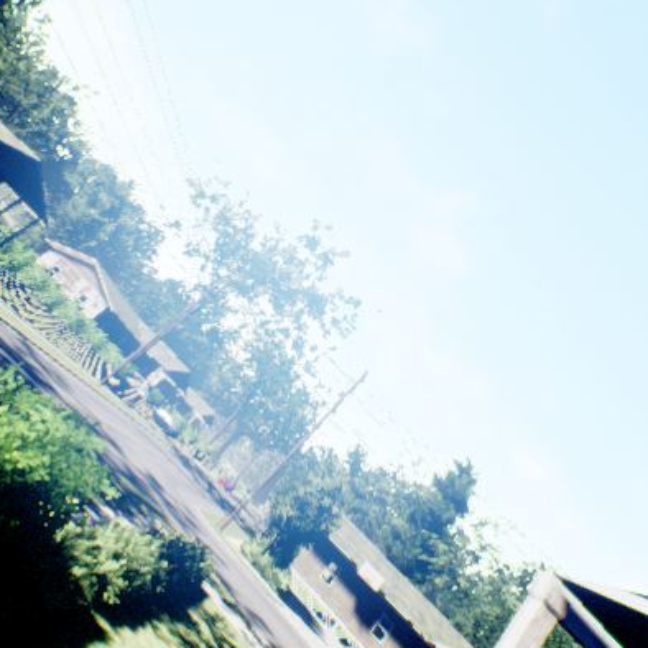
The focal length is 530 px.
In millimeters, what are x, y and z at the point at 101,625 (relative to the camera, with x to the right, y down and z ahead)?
(-3172, 4215, 7967)

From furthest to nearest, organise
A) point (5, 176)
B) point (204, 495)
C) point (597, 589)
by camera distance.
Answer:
point (204, 495) → point (5, 176) → point (597, 589)

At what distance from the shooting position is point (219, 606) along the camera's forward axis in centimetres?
1507

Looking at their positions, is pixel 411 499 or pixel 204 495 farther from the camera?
pixel 411 499

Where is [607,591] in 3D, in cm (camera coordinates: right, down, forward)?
(280, 259, 557)

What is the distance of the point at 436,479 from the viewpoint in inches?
2217

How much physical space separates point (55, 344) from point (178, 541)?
2306cm

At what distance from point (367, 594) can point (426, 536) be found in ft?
51.7

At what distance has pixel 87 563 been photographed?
6.93m

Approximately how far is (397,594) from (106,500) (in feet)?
112

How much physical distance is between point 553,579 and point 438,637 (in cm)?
4009

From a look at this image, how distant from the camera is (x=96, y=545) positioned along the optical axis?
734 cm

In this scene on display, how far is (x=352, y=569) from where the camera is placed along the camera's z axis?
4188 cm

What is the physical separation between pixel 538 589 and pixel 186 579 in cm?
885

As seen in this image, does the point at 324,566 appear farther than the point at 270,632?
Yes

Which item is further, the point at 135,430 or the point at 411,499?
the point at 411,499

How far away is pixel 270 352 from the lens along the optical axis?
73737mm

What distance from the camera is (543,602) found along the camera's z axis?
19.9 feet

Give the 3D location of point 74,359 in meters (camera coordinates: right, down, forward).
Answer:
(-15.84, 2.05, 33.66)

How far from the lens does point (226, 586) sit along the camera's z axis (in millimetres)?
18728

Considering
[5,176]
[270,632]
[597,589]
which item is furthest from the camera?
[5,176]

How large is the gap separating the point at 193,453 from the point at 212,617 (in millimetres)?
54983

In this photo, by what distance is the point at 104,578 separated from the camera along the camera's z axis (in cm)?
761
